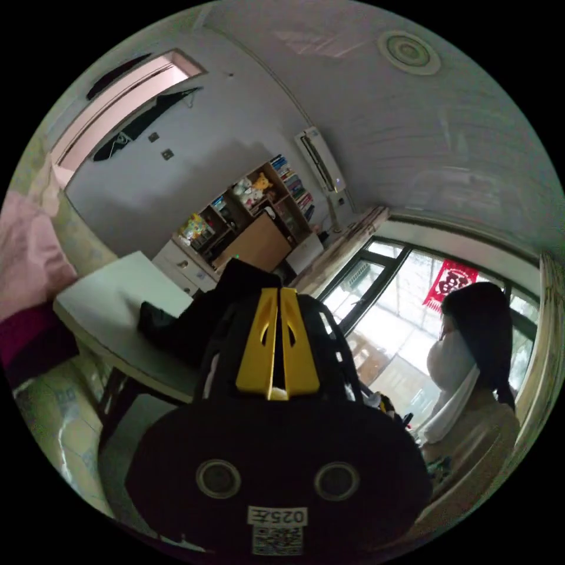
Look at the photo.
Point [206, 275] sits 4.0ft from the camera.
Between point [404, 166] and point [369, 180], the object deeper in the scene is point [369, 180].
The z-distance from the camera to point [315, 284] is 5.3ft.
